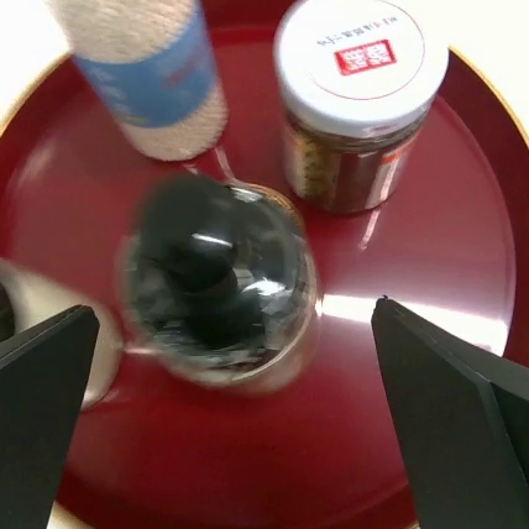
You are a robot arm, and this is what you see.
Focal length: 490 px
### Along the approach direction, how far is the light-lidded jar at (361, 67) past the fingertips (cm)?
Still 8.0 cm.

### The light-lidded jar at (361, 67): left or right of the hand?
Right, that's it.

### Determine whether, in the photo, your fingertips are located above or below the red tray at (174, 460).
In the photo, the fingertips are above the red tray at (174, 460).

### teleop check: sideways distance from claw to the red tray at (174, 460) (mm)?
Estimate: 31 mm to the left.

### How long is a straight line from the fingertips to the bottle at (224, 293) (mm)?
Around 13 mm to the bottle at (224, 293).

